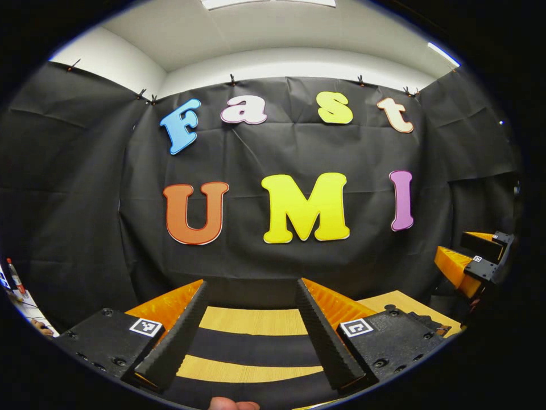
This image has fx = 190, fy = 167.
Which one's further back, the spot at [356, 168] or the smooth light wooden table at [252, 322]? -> The spot at [356, 168]
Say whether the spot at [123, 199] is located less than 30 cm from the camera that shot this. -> No
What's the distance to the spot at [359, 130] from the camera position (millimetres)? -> About 692 mm
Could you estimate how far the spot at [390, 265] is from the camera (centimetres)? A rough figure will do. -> About 60 cm
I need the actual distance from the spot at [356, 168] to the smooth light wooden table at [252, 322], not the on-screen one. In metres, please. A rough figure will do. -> About 0.77 m
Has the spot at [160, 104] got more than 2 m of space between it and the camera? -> No
